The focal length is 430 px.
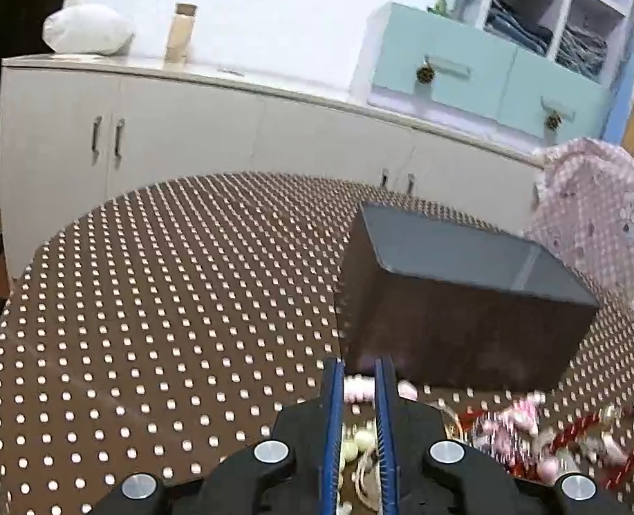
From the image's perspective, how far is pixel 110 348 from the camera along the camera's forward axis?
0.194 meters

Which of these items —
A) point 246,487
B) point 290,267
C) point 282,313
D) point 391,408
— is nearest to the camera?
point 246,487

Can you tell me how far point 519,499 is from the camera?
65 mm

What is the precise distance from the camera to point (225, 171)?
3.394 ft

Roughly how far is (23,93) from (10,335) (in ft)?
3.553

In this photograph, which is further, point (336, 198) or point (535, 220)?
point (535, 220)

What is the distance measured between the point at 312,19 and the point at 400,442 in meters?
1.461

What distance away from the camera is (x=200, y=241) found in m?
0.320

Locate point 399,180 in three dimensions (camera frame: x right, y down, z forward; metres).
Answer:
(0.207, -0.196, 1.059)

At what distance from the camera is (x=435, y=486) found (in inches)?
2.71

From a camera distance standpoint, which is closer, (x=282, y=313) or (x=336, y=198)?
(x=282, y=313)

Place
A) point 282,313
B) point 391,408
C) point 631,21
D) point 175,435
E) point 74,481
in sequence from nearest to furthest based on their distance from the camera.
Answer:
point 391,408 < point 74,481 < point 175,435 < point 282,313 < point 631,21

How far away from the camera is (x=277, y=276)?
29.9 cm

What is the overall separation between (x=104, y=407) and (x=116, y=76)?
100.1 centimetres

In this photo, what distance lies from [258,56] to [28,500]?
1.446m

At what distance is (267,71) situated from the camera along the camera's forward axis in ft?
4.441

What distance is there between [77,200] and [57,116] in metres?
0.241

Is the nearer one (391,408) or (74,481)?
(391,408)

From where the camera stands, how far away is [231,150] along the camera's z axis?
1015mm

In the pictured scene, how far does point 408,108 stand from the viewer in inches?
42.34

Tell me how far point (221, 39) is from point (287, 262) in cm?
127.0

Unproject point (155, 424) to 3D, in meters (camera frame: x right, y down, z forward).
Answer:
(-0.070, 0.070, 0.163)

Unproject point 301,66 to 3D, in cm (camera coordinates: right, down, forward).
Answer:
(-6.2, -64.6, 135.0)
